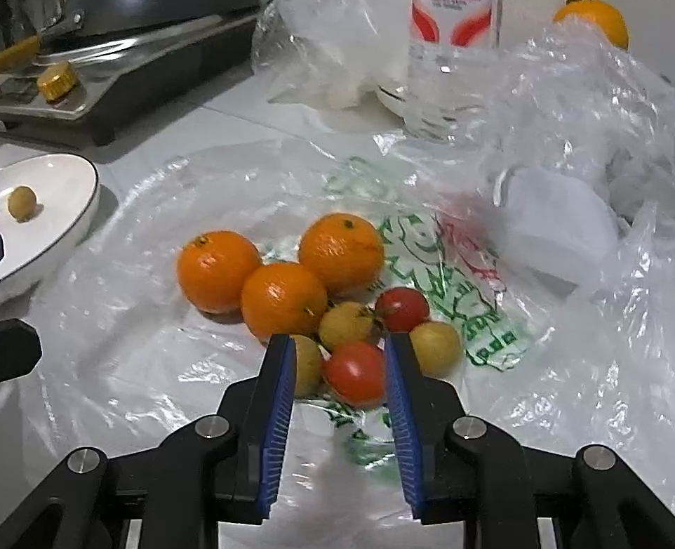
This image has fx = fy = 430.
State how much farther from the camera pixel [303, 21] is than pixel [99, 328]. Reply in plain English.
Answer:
Subtracting the depth of pixel [99, 328] from that of pixel [303, 21] gives 0.108 metres.
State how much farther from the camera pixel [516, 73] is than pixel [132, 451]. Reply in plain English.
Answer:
Subtracting the depth of pixel [132, 451] from that of pixel [516, 73] gives 0.042 metres.
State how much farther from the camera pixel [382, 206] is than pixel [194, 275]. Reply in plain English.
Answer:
Subtracting the depth of pixel [194, 275] from that of pixel [382, 206] gives 0.042 metres.
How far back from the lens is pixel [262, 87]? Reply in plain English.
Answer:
The estimated depth of pixel [262, 87] from the camera is 0.485 metres.
